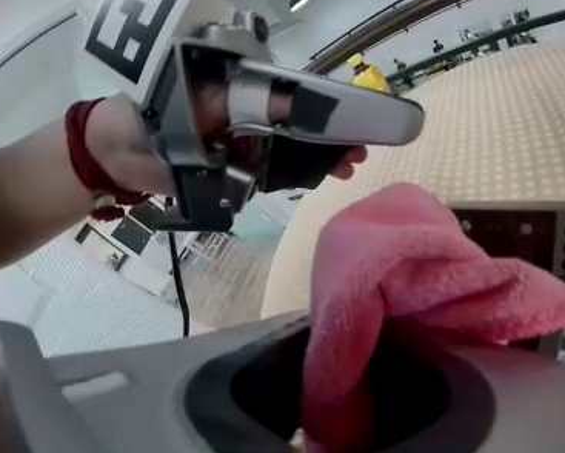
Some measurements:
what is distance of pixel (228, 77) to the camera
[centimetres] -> It's 11.4 centimetres away.
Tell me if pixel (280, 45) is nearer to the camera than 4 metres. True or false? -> false
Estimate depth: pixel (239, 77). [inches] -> About 4.5 inches from the camera.
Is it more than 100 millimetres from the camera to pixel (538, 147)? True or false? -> true
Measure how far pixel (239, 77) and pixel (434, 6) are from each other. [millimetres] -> About 937 millimetres.
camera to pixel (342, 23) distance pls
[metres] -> 5.257 metres, roughly.
